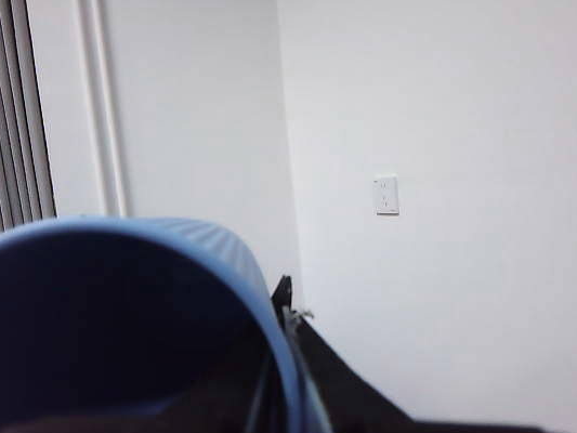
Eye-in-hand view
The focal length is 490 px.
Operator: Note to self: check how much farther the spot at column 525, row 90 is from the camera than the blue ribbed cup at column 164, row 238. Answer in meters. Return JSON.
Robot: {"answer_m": 0.879}
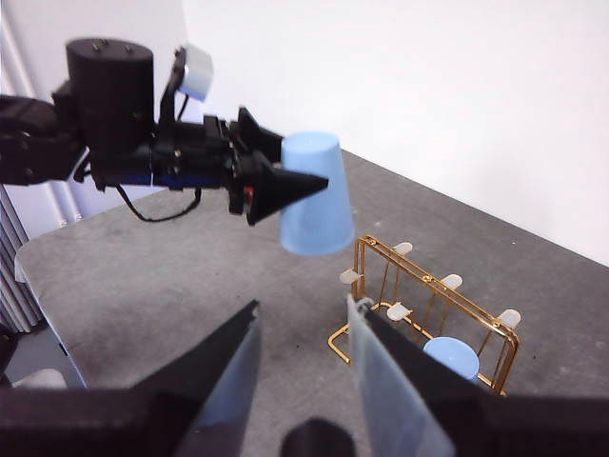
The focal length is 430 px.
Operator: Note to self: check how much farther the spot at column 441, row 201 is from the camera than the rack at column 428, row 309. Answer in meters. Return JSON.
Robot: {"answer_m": 0.273}
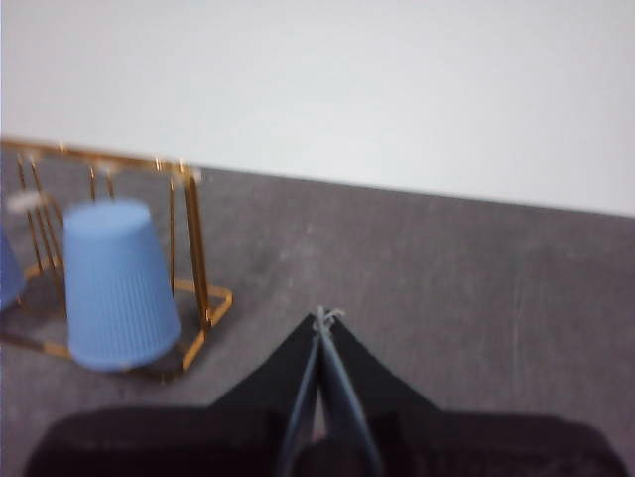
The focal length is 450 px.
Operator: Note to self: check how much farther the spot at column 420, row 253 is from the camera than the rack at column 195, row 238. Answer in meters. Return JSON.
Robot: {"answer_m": 0.206}
